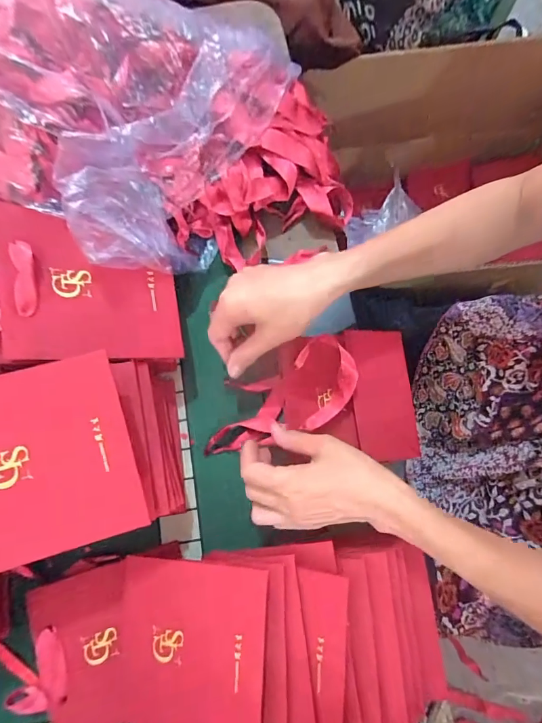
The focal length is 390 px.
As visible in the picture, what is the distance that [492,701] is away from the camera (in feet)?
2.247

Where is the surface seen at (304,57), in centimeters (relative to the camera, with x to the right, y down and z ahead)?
(5.5, -42.0, 60.3)

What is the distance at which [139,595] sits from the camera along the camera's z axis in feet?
1.129

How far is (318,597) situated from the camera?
11.89 inches

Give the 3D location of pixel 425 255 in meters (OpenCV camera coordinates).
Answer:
(0.141, -0.090, 0.350)

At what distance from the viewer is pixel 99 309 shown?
37.6 centimetres

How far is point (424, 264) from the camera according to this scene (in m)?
0.364

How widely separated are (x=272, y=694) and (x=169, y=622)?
0.340 feet

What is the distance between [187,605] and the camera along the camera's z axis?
12.59 inches

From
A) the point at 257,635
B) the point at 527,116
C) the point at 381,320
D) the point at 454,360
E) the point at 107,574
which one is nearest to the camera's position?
the point at 257,635

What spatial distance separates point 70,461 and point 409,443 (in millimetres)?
304

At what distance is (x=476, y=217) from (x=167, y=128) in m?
0.280

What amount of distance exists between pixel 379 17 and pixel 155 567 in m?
0.893

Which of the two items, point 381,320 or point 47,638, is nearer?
point 47,638

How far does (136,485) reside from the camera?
307mm

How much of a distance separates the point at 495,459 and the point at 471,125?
65.5cm

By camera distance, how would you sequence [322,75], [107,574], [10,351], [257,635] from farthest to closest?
[322,75] > [107,574] > [10,351] > [257,635]

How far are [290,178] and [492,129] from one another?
1.809 ft

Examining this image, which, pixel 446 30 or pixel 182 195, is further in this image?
pixel 446 30

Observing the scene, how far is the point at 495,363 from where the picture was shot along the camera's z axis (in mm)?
460

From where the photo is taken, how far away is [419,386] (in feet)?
1.593

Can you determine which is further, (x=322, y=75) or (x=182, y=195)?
(x=322, y=75)

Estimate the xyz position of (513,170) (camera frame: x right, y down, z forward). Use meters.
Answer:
(0.516, -0.389, 0.818)
